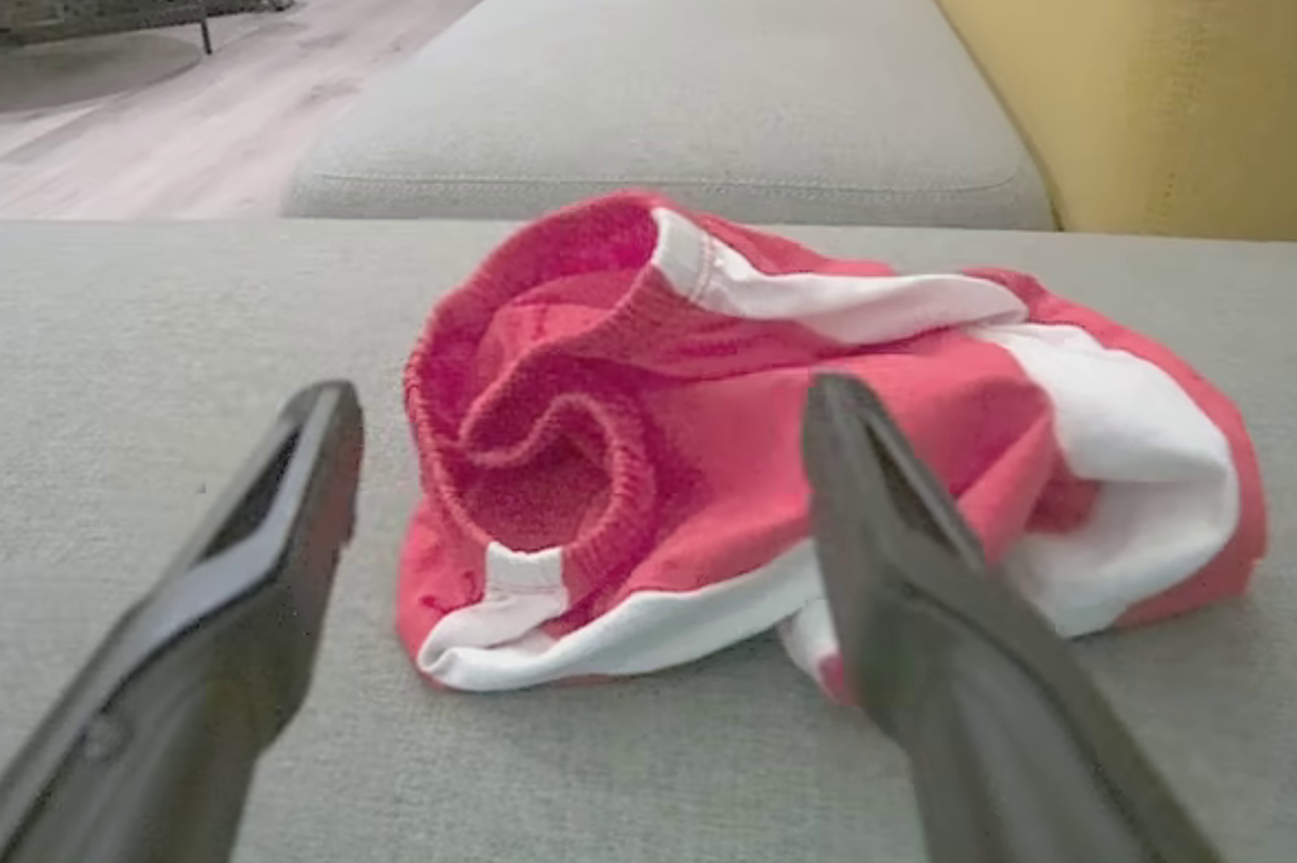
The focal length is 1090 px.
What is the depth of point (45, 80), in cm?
254.8
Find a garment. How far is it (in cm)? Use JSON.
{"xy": [614, 364], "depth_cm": 30.0}
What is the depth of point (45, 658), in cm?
30.1
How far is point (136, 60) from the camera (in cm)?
273.2
